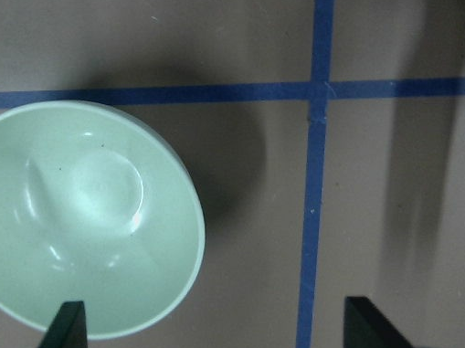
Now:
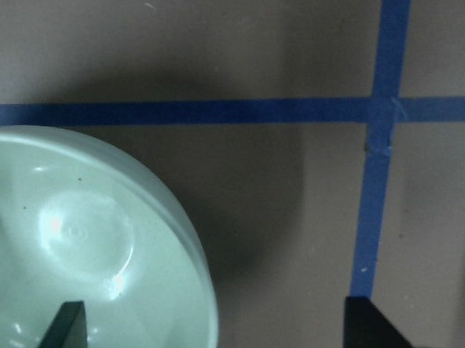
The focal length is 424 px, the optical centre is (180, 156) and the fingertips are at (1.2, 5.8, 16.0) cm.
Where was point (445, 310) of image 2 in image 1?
[373, 241]
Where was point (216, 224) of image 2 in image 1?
[203, 178]
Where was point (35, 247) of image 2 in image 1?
[67, 199]
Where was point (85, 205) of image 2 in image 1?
[105, 166]
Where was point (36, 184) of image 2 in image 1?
[69, 150]
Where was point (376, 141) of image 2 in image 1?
[316, 113]
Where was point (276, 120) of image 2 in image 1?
[244, 99]
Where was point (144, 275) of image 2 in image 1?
[151, 216]
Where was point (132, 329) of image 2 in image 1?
[142, 259]
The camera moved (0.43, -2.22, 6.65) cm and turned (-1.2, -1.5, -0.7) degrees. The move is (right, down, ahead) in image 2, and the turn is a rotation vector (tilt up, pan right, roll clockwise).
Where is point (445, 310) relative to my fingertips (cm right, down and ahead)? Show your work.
Same point in image 1: (373, 241)
Lens distortion: small
Without the rotation = (373, 241) rotated by (1.2, 1.5, 0.7) degrees = (385, 235)
Parallax in y = 235 - 310 = -75 px
Pixels from centre = 235 - 156 = 79 px
Depth = (focal length × move down - pixels from centre × move ahead) / parallax = (424 × (-2.22) - 79 × 6.65) / (-75) = (-941.28 - 525.35) / (-75) = -1466.63 / (-75) = 19.6 cm
Right of the camera = (x - centre x) × depth / focal length = (445 - 180) × 19.6 / 424 = 12.2 cm
Down from the camera = (y - centre y) × depth / focal length = (310 - 156) × 19.6 / 424 = 7.1 cm
From the fingertips = (right, down, depth) - fingertips = (12.2, 7.1, 19.6) - (1.2, 5.8, 16.0) = (11.0, 1.3, 3.6) cm
Between the fingers? no
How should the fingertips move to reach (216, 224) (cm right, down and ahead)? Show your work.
Same point in image 1: (203, 178)
Lens distortion: small
Without the rotation = (203, 178) rotated by (1.2, 1.5, 0.7) degrees = (214, 169)
Parallax in y = 169 - 224 = -55 px
Pixels from centre = 169 - 156 = 13 px
Depth = (focal length × move down - pixels from centre × move ahead) / parallax = (424 × (-2.22) - 13 × 6.65) / (-55) = (-941.28 - 86.45) / (-55) = -1027.73 / (-55) = 18.7 cm
Right of the camera = (x - centre x) × depth / focal length = (216 - 180) × 18.7 / 424 = 1.6 cm
Down from the camera = (y - centre y) × depth / focal length = (224 - 156) × 18.7 / 424 = 3.0 cm
From the fingertips = (right, down, depth) - fingertips = (1.6, 3.0, 18.7) - (1.2, 5.8, 16.0) = (0.4, -2.8, 2.7) cm
Between the fingers? no
